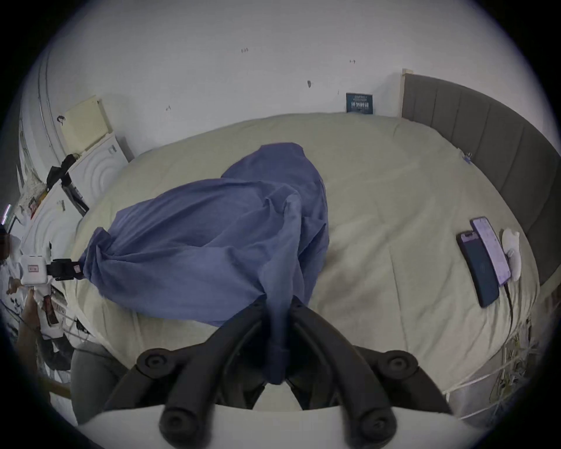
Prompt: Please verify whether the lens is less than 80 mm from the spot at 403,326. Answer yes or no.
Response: no

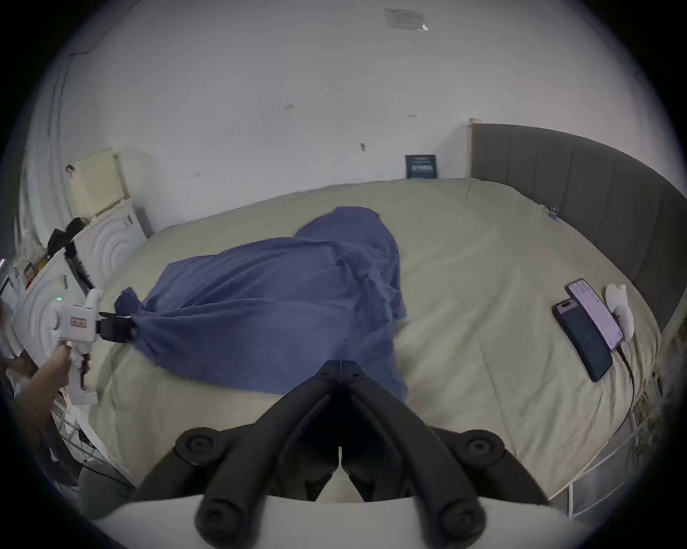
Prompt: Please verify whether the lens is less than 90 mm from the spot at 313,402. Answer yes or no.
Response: yes

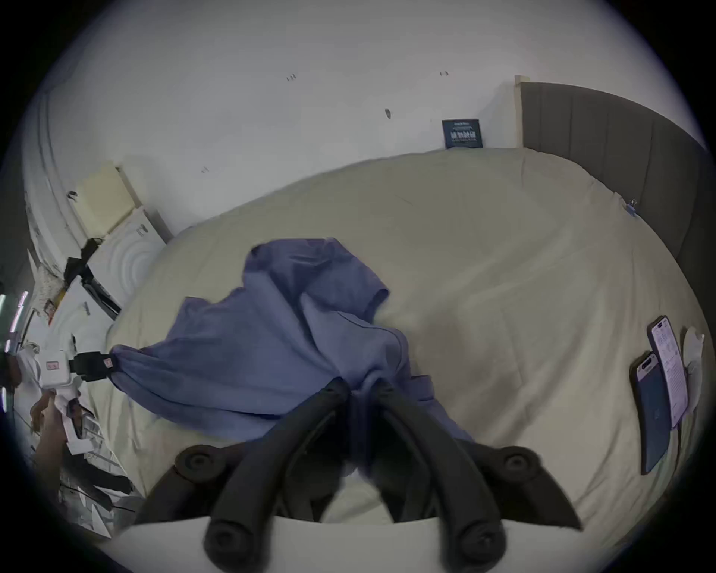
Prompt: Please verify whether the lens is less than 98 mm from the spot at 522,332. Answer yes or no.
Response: no

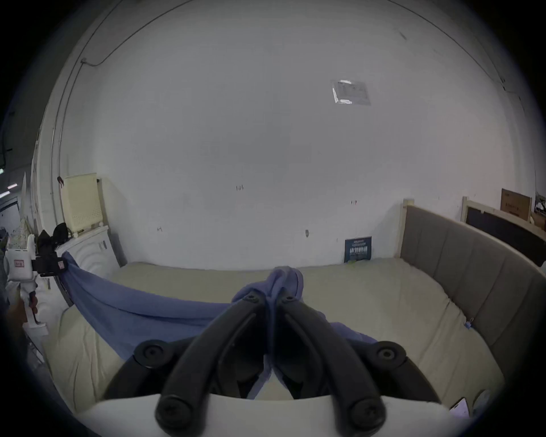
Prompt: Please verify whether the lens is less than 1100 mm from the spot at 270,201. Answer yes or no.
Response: yes

